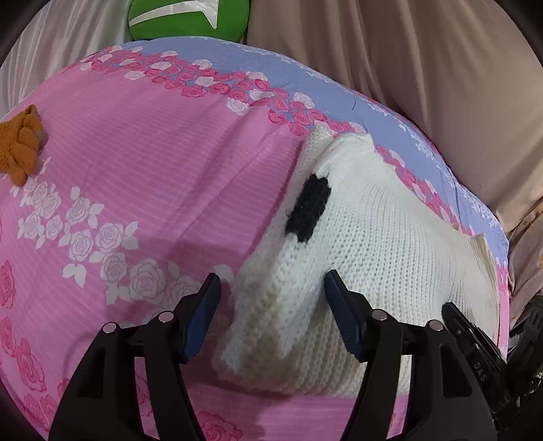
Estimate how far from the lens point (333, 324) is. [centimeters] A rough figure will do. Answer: 11 cm
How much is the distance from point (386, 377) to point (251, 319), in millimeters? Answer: 70 mm
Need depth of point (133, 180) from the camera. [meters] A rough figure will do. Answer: 0.14 m
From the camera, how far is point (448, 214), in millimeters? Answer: 328 mm
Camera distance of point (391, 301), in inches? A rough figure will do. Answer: 5 in
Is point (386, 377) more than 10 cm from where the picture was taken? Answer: no
